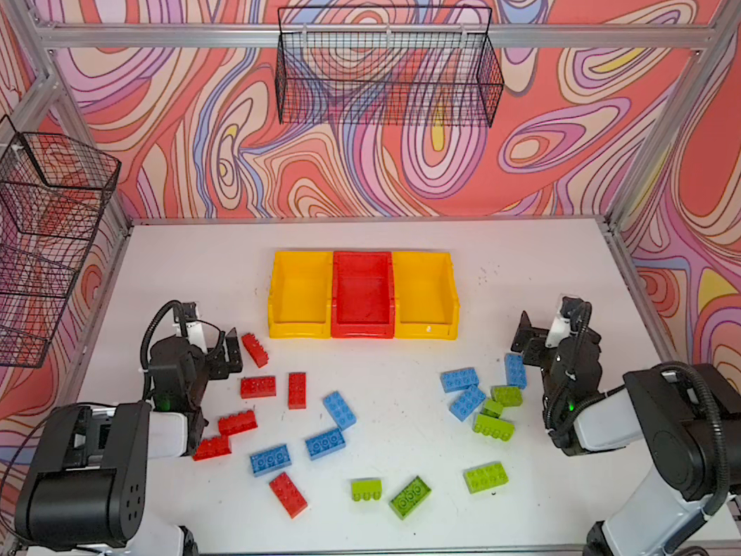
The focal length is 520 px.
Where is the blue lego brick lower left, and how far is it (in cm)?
(276, 457), 85.7 cm
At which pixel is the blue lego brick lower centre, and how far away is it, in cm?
(327, 443), 87.2 cm
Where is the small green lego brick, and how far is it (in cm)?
(504, 395), 93.5 cm
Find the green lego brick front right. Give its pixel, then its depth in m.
(480, 478), 0.842 m
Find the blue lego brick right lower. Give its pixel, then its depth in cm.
(464, 403), 92.3 cm
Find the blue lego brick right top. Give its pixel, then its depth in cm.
(454, 379), 95.1 cm
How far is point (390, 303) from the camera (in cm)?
99.8
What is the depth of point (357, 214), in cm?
128.7
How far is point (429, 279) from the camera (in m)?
1.093
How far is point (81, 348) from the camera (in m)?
1.074
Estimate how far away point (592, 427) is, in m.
0.688
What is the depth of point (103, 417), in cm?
52.9
